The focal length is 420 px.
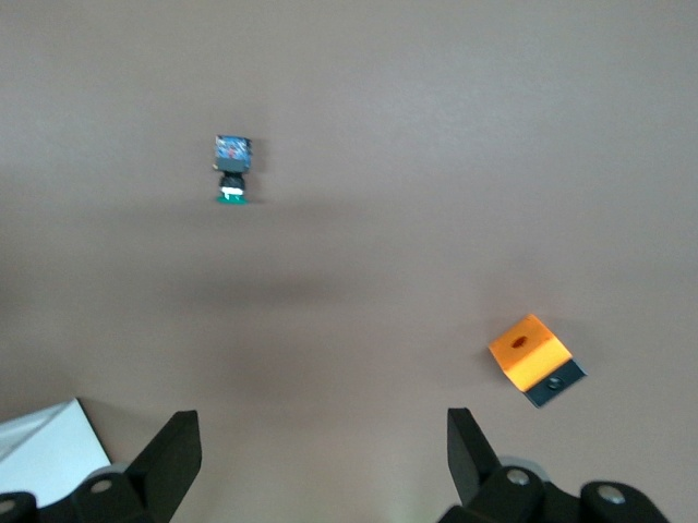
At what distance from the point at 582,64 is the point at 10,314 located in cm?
80.0

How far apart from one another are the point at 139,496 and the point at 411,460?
1.876 feet

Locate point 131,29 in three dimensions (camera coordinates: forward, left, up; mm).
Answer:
(484, 255, 270)

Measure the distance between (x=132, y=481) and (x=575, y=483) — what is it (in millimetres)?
686

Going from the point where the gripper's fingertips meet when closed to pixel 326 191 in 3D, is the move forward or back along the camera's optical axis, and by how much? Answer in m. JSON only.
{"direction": "forward", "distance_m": 0.358}

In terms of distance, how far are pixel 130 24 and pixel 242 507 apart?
68.2cm

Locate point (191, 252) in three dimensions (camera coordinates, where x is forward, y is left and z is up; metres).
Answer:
(0.549, 0.209, 0.014)

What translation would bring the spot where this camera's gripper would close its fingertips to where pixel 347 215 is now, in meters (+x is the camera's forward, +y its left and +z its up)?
(0.364, -0.005, 0.120)

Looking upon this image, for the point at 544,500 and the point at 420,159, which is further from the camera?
the point at 420,159

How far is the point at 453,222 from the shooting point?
1.720ft

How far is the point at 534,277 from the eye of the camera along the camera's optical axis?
0.537 meters

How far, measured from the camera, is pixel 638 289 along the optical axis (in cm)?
53.4

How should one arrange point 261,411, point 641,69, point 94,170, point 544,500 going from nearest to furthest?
point 544,500, point 641,69, point 94,170, point 261,411

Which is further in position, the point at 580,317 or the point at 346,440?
the point at 346,440

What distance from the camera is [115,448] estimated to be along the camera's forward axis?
62.9 cm

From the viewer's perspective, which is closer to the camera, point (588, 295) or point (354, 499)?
point (588, 295)

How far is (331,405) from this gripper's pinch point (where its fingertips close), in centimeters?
45.6

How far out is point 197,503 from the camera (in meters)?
0.652

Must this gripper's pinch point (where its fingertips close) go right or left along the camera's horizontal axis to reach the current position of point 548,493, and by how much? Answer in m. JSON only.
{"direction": "right", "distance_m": 0.058}

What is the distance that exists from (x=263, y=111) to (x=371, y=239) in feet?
0.660

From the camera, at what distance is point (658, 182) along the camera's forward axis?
0.500 metres

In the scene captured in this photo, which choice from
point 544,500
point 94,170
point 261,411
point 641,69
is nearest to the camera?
point 544,500

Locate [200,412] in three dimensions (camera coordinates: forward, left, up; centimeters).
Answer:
(60.8, 21.9, -21.6)

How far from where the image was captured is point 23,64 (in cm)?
49.8

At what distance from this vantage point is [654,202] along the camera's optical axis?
506 mm

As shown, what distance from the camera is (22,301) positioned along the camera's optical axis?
1.889 ft

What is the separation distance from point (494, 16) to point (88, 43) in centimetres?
46.7
